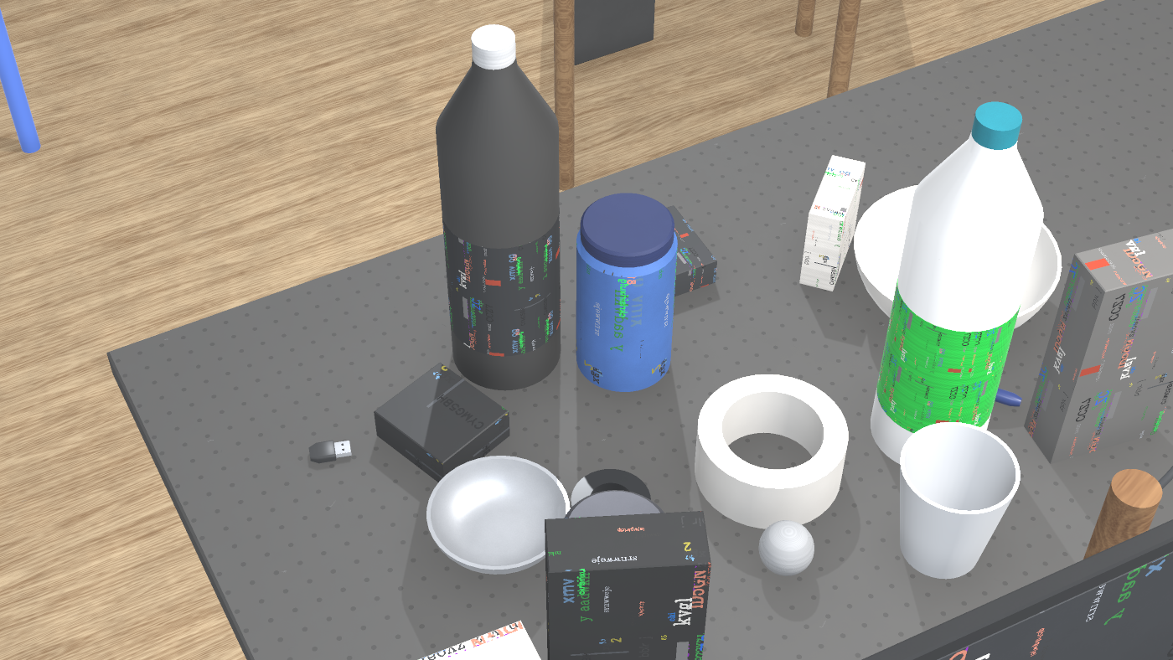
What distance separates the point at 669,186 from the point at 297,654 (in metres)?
0.565

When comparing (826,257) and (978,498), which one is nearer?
(978,498)

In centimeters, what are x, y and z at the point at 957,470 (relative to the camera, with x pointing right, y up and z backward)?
(26.9, -10.2, -122.1)

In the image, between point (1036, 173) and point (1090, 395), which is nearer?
point (1090, 395)

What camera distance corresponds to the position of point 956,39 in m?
2.720

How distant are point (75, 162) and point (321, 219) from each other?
398 millimetres

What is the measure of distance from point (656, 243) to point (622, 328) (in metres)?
0.080

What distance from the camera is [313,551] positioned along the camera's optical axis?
4.037 ft

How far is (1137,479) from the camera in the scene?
3.256 ft

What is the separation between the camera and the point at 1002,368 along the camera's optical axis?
1232mm

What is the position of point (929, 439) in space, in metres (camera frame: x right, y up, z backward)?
(0.245, -0.078, -1.201)

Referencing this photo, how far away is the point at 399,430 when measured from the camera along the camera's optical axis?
1.273 meters

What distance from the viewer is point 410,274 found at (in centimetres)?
143.3

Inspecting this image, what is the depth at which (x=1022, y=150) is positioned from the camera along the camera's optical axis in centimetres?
155.0

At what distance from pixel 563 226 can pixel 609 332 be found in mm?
214

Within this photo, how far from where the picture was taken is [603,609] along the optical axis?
40.57 inches

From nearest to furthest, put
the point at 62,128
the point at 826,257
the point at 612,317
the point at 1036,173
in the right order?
the point at 612,317 < the point at 826,257 < the point at 1036,173 < the point at 62,128
